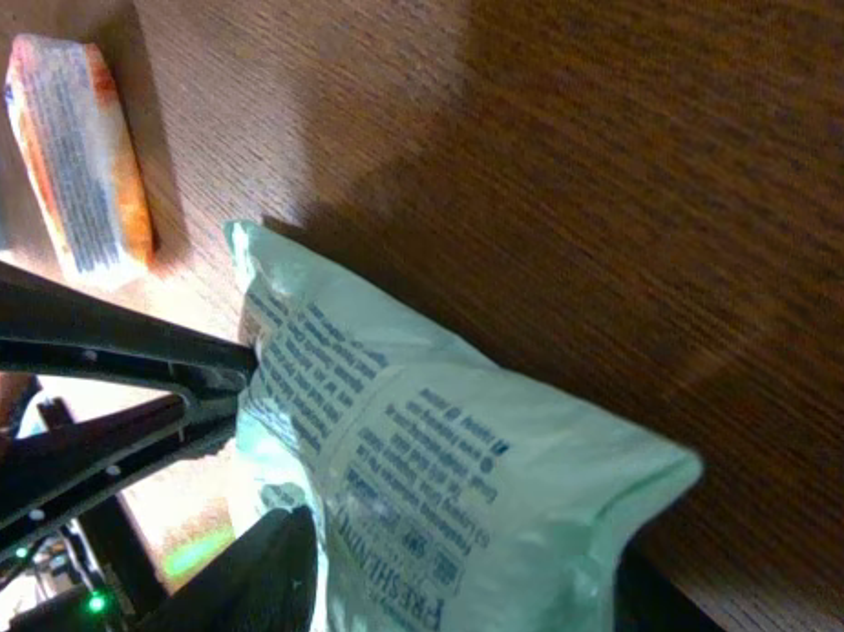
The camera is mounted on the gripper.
1. distance camera the white packet seen at 479,484
A rough figure will do.
~0.08 meters.
2. Up or down in the image to point at the white packet seen at 479,484?
Up.
